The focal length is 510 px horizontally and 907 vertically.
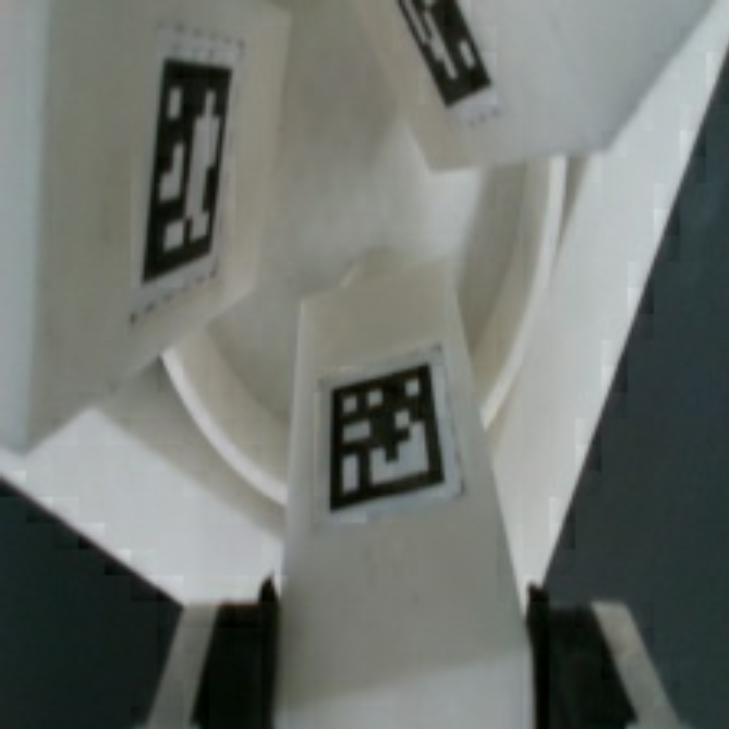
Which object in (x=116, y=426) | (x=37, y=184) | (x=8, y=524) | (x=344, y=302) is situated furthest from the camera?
(x=8, y=524)

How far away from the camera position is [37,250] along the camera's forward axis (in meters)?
0.064

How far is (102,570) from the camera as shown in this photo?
0.173 meters

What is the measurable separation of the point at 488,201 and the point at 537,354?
0.090ft

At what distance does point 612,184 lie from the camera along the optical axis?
119mm

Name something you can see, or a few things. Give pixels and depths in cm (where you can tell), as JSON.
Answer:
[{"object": "seat", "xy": [491, 295], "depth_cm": 13.6}, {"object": "leg", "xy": [393, 459]}]

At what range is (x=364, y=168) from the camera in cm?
14.1

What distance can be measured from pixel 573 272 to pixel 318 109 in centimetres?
7.0

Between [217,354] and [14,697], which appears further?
[14,697]

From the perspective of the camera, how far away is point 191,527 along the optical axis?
0.136 metres

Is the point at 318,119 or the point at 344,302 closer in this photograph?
the point at 344,302

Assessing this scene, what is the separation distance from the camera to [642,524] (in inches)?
6.43

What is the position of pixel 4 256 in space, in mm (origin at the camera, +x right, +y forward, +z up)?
(-44, 64, 7)

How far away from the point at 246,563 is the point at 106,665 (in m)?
0.077

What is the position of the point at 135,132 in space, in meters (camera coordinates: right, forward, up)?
(-0.034, 0.078, 0.020)

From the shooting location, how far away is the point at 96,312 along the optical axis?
7.7 cm

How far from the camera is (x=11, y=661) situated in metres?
0.182

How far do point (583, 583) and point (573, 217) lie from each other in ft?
0.259
